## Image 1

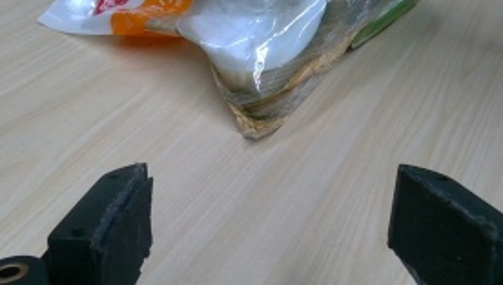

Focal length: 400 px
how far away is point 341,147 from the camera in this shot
221 mm
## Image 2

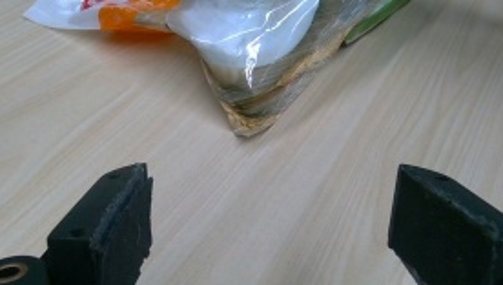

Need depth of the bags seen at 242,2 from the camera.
225 mm
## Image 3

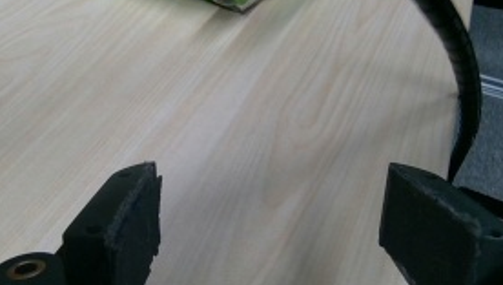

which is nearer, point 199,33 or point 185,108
point 185,108
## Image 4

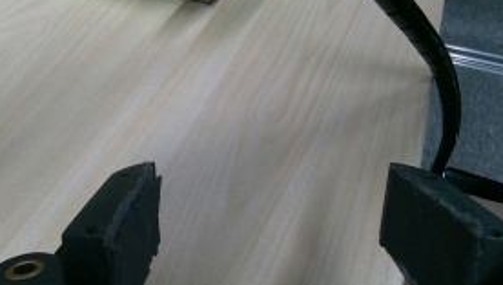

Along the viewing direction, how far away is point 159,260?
149 mm
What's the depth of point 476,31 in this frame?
1212 mm
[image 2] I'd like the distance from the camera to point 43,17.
274 mm
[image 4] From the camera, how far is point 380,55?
228 mm
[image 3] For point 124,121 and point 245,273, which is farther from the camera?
point 124,121
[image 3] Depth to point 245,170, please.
184 mm
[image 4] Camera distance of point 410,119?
197 mm
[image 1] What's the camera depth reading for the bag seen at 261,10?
231 mm
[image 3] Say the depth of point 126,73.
225 mm
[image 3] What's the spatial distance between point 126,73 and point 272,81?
83 mm
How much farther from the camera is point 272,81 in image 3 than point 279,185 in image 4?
54 mm
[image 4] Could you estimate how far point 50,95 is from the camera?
206 mm
